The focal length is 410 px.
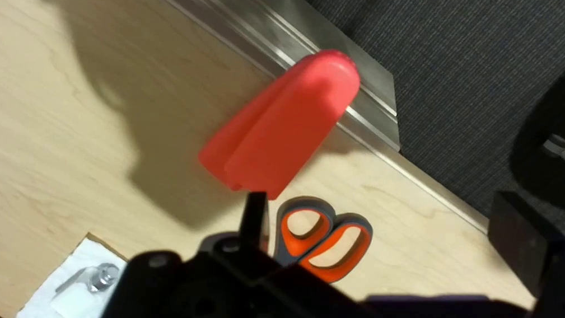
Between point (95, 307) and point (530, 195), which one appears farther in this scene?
point (530, 195)

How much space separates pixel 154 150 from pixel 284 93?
0.122 m

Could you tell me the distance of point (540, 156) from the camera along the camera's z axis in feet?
3.181

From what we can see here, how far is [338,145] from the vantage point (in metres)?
0.286

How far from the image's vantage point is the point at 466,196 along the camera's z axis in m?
1.047

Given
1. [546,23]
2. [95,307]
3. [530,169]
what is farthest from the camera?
[530,169]

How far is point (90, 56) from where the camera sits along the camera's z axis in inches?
11.62

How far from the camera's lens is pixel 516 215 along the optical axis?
137 mm

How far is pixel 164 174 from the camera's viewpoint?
1.072ft

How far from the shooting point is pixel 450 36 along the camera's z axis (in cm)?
90.9

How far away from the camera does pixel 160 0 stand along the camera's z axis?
267 millimetres

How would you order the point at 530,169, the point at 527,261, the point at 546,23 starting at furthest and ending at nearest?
the point at 530,169
the point at 546,23
the point at 527,261

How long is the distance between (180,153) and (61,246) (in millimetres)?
166

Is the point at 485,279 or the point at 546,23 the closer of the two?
the point at 485,279

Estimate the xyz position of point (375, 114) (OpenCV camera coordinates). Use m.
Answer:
(0.141, -0.067, 0.617)

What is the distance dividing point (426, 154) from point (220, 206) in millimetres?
807

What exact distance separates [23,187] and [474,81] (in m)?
0.900

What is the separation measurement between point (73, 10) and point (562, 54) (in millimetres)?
974

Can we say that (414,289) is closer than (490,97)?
Yes

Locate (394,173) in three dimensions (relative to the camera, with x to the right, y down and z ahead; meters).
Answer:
(0.079, 0.010, 0.286)

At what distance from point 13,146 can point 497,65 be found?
3.042 feet

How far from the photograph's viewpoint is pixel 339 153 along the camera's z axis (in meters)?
0.289

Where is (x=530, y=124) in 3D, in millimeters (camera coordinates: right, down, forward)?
(587, -83, 946)
